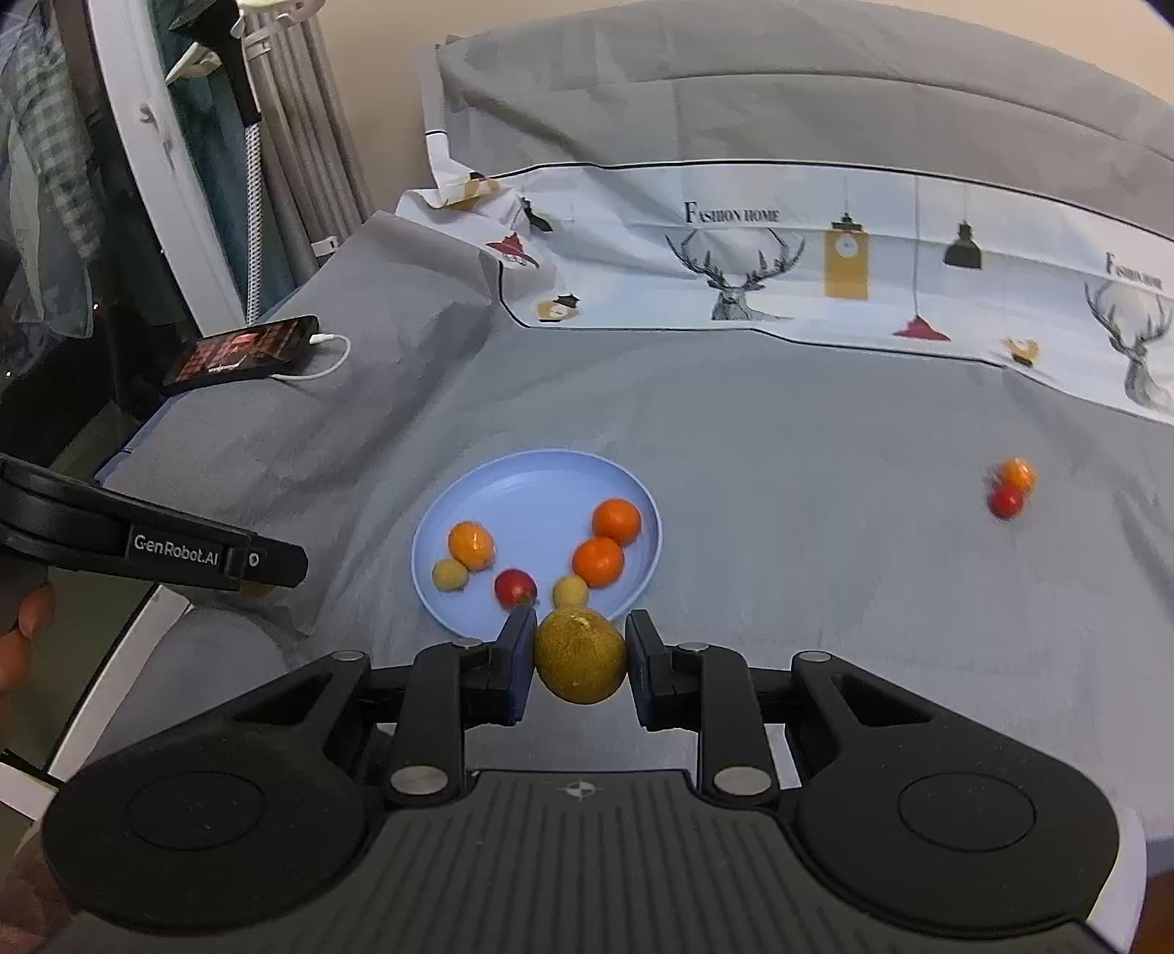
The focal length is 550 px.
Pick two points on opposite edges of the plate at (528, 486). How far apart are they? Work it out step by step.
Physical size ≈ 19.6 cm
Edge pixels: (410, 559), (661, 524)
Apparent size = √((661 - 410)² + (559 - 524)²) = 253 px
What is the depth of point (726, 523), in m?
0.43
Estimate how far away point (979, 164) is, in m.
0.45
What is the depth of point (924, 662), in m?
0.31
